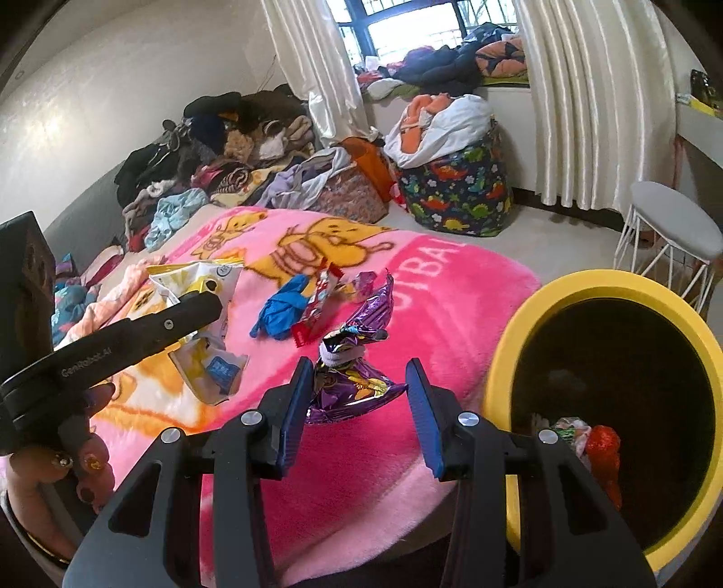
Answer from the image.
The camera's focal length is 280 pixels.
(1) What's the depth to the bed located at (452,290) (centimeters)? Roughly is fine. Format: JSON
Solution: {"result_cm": 27}
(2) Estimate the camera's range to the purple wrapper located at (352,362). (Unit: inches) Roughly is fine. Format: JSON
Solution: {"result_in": 5}
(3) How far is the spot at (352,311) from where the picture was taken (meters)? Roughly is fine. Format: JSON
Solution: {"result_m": 0.29}
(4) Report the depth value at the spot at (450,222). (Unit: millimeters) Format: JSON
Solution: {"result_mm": 1139}
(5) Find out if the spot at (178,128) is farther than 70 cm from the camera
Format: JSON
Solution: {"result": true}
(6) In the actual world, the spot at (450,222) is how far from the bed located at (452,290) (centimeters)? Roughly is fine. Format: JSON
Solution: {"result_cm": 97}
